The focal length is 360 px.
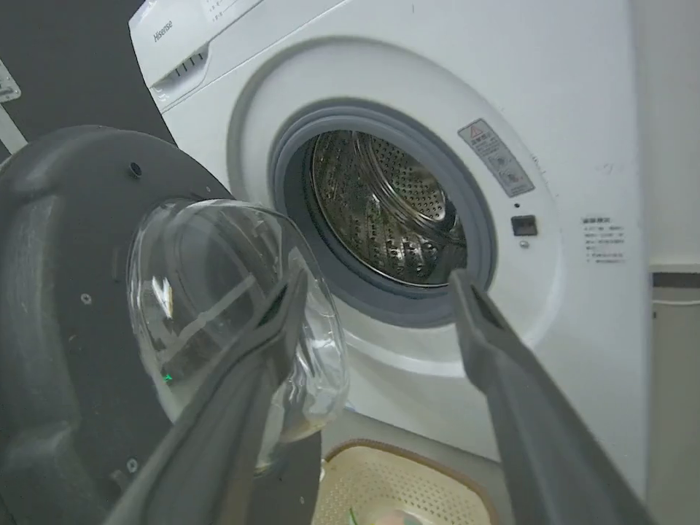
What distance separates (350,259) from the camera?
2.061 feet

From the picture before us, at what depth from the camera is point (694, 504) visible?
18.09 inches

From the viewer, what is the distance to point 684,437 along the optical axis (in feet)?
1.75

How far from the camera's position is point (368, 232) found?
70.6cm

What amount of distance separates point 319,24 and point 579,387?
1.540 ft

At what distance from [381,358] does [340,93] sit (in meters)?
0.42

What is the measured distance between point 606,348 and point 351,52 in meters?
0.38

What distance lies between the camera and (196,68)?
46.2 cm

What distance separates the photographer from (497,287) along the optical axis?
0.40m

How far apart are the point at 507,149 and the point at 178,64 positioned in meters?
0.44

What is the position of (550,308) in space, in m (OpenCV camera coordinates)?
(0.210, 0.047, 0.364)

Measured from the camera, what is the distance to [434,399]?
58.6cm

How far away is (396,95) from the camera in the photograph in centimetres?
33.8

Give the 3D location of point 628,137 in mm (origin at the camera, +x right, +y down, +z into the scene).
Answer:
(194, -88, 236)

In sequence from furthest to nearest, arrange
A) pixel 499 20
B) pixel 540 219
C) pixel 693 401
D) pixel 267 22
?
pixel 693 401 > pixel 267 22 > pixel 540 219 > pixel 499 20

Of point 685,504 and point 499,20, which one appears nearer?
point 499,20

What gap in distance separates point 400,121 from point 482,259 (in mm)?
172

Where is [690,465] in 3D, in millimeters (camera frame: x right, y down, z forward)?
(519, 311, 498)

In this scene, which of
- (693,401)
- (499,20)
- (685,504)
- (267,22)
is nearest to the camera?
(499,20)

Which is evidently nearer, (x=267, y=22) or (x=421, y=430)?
(x=267, y=22)

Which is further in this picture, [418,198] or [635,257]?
[418,198]

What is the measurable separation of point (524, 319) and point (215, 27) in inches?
19.01

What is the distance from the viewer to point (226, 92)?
452mm
